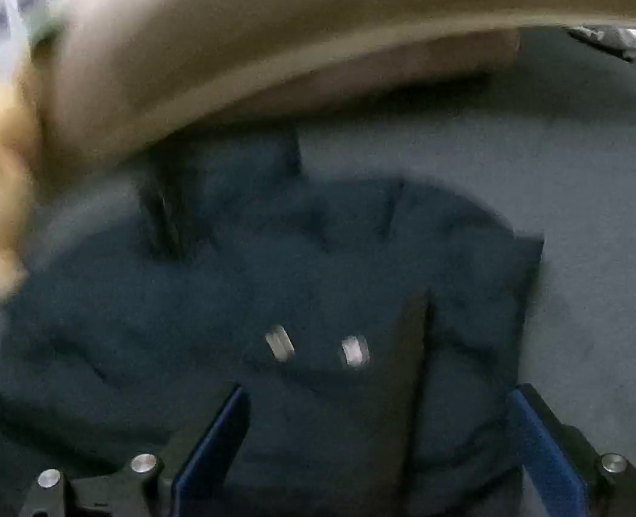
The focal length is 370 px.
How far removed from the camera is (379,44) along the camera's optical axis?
1.298 ft

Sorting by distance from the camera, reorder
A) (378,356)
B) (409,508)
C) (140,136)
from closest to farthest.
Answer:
(409,508) < (378,356) < (140,136)

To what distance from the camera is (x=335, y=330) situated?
19.4 cm

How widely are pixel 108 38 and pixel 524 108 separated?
0.618 meters

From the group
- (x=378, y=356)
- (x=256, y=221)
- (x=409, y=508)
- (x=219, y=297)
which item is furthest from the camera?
(x=256, y=221)

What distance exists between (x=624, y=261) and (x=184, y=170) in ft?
1.279

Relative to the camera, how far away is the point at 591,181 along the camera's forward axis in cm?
26.5

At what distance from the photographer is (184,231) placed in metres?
0.310

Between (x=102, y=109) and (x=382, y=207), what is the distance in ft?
1.817

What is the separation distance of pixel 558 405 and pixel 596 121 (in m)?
0.365

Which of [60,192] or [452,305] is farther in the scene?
[60,192]

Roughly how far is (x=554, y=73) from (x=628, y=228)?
0.361m

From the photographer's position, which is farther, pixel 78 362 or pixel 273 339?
pixel 78 362

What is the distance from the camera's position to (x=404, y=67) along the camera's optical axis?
45.2cm

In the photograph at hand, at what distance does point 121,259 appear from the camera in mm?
317

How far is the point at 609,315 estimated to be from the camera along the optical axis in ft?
0.593

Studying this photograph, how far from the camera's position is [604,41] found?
1.609ft

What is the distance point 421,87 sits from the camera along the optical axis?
46.3 centimetres

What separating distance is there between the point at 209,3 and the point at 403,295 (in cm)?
45.9

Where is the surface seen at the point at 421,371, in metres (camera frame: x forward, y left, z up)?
(0.167, -0.049, -0.055)

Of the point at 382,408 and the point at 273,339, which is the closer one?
the point at 382,408

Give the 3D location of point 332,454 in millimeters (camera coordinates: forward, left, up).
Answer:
(149, -4, -87)

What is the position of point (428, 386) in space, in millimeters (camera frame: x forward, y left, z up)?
(160, -51, -60)
